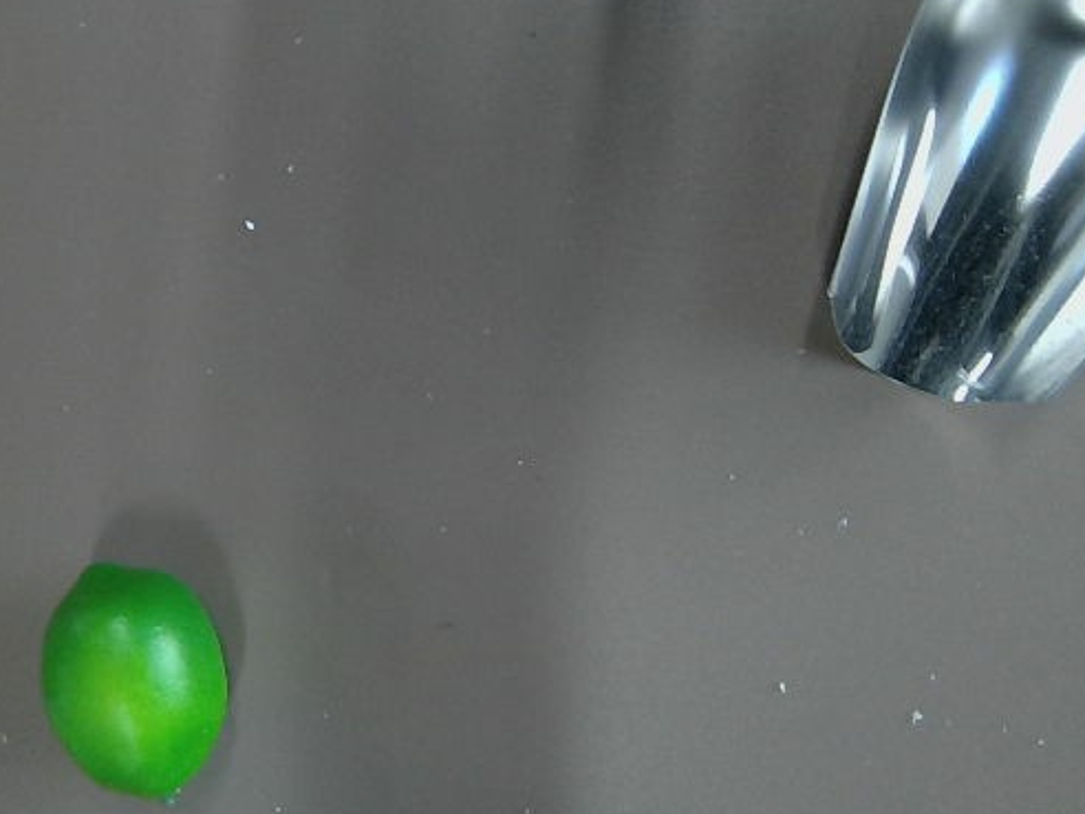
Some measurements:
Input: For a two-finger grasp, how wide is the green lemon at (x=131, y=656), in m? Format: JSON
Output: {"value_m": 0.06}
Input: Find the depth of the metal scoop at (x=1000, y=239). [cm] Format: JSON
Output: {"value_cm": 29}
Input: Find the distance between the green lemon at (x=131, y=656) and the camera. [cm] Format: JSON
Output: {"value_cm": 30}
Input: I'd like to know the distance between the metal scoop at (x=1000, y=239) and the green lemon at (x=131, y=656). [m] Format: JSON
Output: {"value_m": 0.28}
